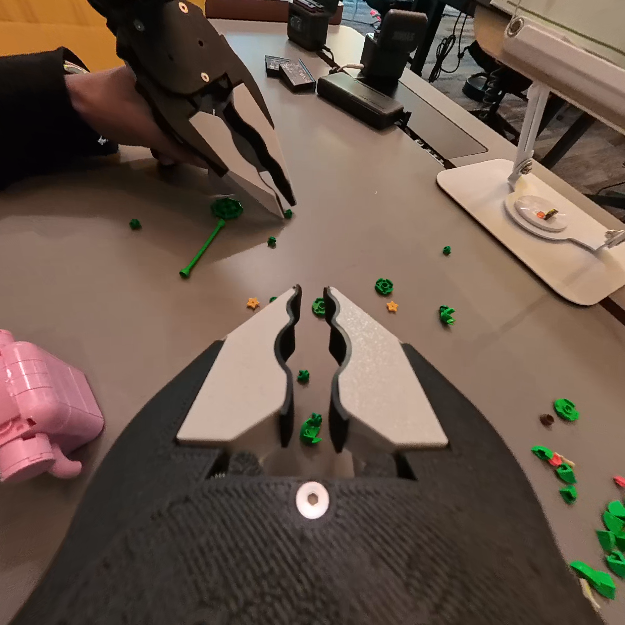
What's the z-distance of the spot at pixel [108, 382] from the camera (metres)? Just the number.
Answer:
0.170
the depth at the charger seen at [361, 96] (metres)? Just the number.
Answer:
0.397
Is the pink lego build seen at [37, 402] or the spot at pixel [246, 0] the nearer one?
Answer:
pink lego build seen at [37, 402]
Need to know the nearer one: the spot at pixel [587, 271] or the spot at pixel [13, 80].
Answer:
spot at pixel [13, 80]
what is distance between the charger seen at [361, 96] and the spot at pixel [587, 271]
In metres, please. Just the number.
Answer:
0.369
